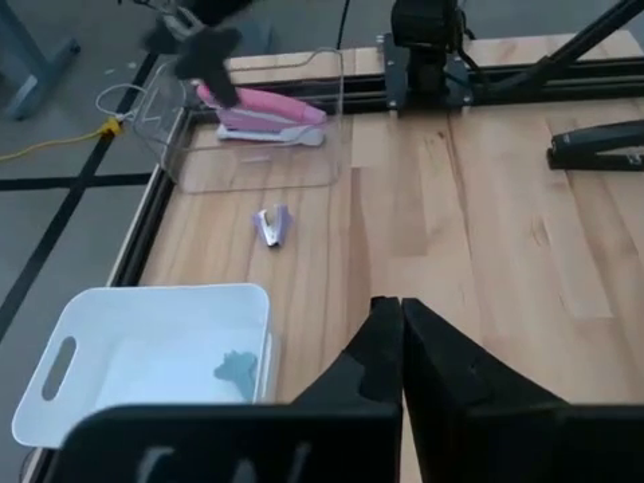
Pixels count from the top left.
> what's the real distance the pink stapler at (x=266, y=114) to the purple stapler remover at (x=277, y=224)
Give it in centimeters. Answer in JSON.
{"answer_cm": 17.0}
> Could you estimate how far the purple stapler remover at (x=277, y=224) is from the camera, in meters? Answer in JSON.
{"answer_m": 0.535}
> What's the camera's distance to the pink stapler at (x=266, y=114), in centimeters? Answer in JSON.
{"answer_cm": 60.5}
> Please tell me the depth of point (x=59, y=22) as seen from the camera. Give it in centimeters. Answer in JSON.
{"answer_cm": 306.8}
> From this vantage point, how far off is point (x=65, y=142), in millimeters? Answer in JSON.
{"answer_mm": 2235}
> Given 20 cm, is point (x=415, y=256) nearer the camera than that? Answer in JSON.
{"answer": false}
